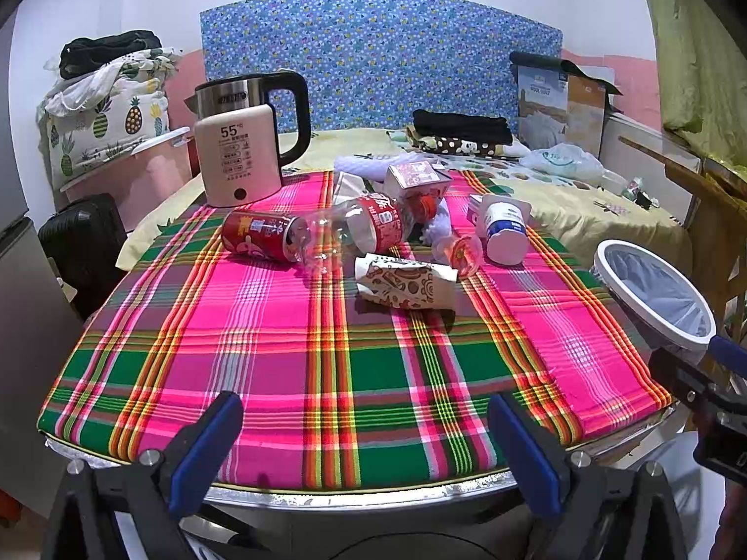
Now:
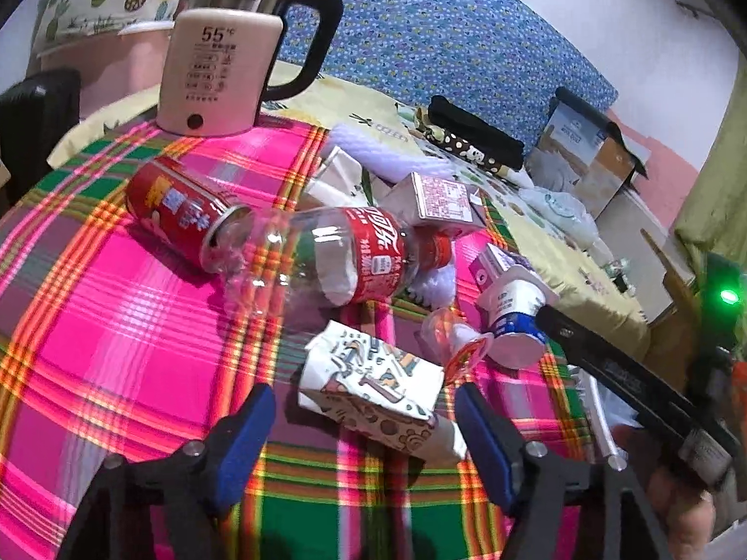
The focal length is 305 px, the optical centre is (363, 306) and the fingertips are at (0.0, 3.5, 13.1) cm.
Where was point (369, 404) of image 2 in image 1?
[394, 274]
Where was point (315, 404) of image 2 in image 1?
[368, 289]
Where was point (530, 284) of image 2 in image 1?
[503, 203]
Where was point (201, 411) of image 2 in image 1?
[304, 320]
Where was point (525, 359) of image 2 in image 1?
[518, 252]
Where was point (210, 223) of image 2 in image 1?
[284, 228]
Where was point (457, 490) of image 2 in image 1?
[486, 333]
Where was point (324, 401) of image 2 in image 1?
[372, 285]
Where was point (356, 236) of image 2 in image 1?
[365, 206]
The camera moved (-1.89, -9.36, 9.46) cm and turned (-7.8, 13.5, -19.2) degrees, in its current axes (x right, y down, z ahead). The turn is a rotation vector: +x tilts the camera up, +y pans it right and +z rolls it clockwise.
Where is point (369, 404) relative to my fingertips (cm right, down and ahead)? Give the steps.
Match in image 1: (394, 274)
Lens distortion: small
Without the rotation = (394, 274) rotated by (7.8, -13.5, 19.2) degrees = (339, 232)
Shift in y = 232 - 404 = -172 px
Pixels from centre = 232 - 306 = -74 px
Depth = (focal length * move down - pixels from centre * move ahead) / shift = (305 * (-9.36) - (-74) * 9.46) / (-172) = (-2854.8 - (-700.04)) / (-172) = -2154.76 / (-172) = 12.5 cm
Right of the camera: about 0.2 cm
Down from the camera: about 4.2 cm
Offset = (right, down, depth) - fingertips = (0.2, 4.2, 12.5) - (0.0, 3.5, 13.1) = (0.2, 0.7, -0.6) cm
Between the fingers? yes
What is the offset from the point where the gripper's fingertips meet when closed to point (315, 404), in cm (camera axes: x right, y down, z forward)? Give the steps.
Match in image 1: (368, 289)
Lens distortion: small
Without the rotation = (368, 289) rotated by (7.8, -13.5, 19.2) degrees = (309, 237)
Shift in y = 237 - 404 = -167 px
Pixels from centre = 237 - 306 = -69 px
Depth = (focal length * move down - pixels from centre * move ahead) / shift = (305 * (-9.36) - (-69) * 9.46) / (-167) = (-2854.8 - (-652.74)) / (-167) = -2202.06 / (-167) = 13.2 cm
Right of the camera: about -2.2 cm
Down from the camera: about 4.5 cm
Offset = (right, down, depth) - fingertips = (-2.2, 4.5, 13.2) - (0.0, 3.5, 13.1) = (-2.2, 1.0, 0.1) cm
Between the fingers? maybe
